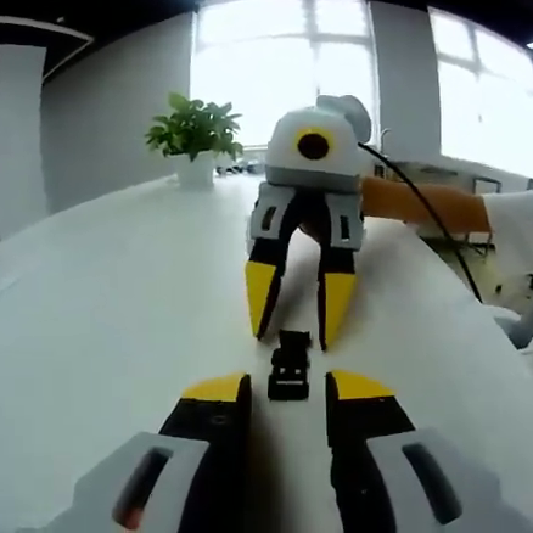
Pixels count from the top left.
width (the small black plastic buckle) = 0.8 in
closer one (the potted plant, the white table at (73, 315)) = the white table
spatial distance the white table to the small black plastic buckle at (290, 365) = 8.0 in
